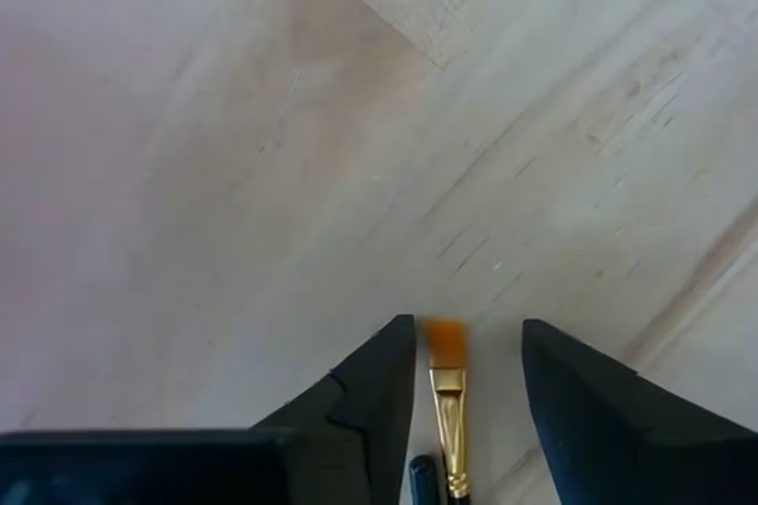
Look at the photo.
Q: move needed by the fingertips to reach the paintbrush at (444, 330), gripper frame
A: left: 0.6 cm, then up: 0.3 cm, then back: 0.2 cm
